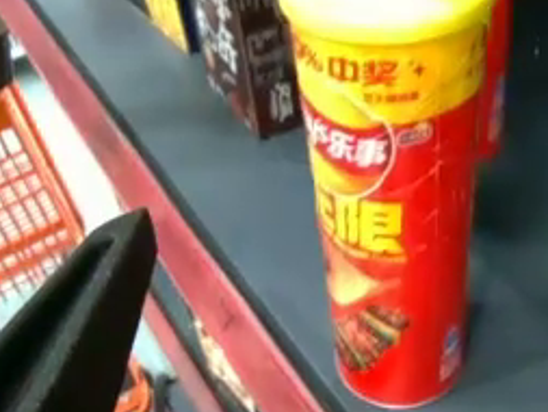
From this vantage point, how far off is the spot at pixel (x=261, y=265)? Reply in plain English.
Roughly 423 mm from the viewpoint.
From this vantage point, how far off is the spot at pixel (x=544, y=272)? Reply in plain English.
Roughly 391 mm from the viewpoint.
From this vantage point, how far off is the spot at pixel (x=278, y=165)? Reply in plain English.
Roughly 490 mm from the viewpoint.
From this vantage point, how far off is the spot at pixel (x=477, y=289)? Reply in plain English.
Roughly 388 mm from the viewpoint.
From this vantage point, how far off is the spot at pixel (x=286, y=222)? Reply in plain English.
Roughly 447 mm from the viewpoint.
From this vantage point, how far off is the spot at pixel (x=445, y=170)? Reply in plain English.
Roughly 238 mm from the viewpoint.
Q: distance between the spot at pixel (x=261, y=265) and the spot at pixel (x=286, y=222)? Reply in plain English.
About 38 mm, straight-line.
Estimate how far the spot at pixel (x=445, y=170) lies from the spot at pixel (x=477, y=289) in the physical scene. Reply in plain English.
Close to 171 mm.
